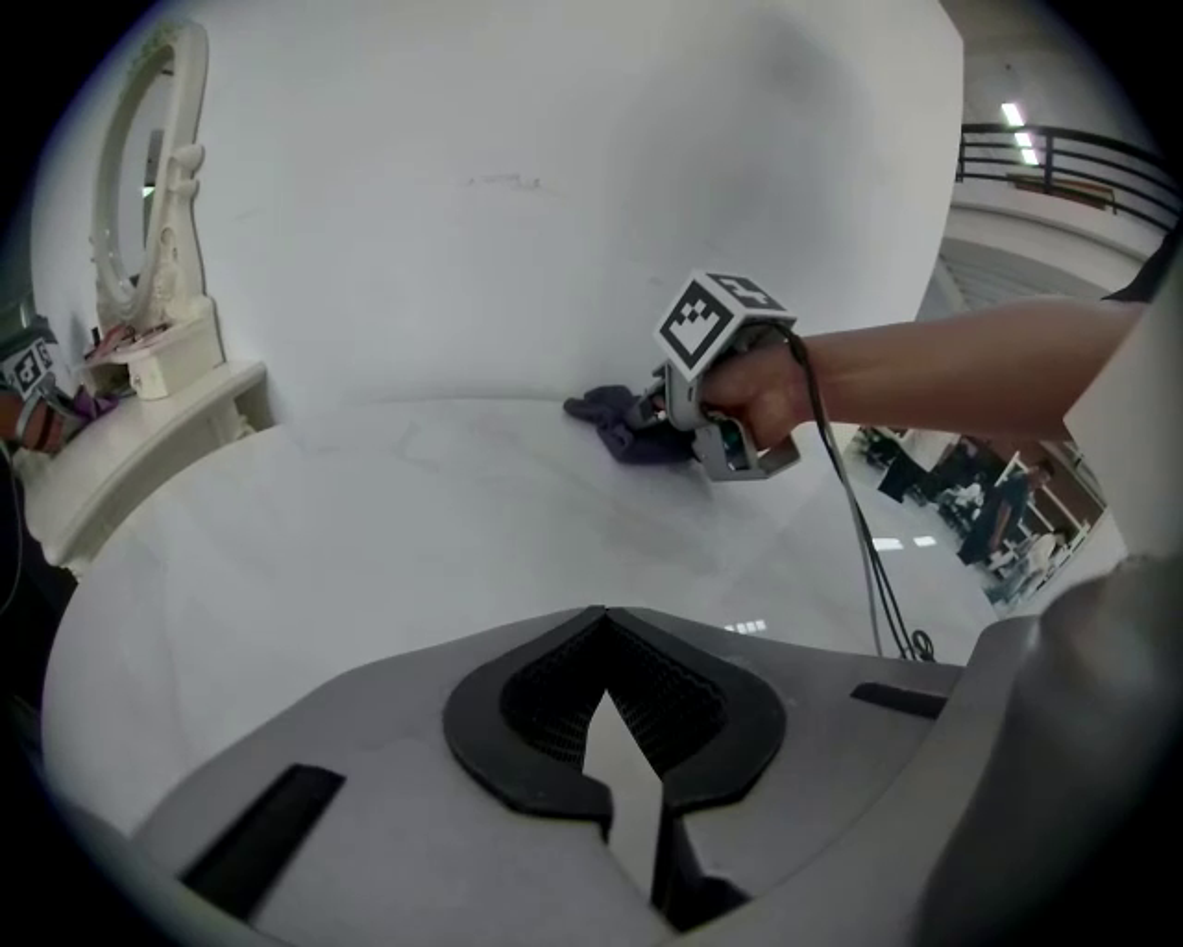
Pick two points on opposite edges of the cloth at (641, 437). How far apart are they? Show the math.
Physical span ~ 14.0 cm
Opposite edges: (583, 397), (677, 463)
Span in pixels = sqrt((677 - 583)**2 + (463 - 397)**2) = 115 px
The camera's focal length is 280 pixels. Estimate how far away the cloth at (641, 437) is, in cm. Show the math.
Depth = focal length * physical span / span in pixels = 280 * 14.0 / 115 = 34.1 cm
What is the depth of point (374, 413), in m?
0.26
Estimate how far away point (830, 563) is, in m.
0.24
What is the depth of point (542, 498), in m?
0.22
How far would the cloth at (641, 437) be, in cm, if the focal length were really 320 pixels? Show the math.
Depth = focal length * physical span / span in pixels = 320 * 14.0 / 115 = 39.0 cm
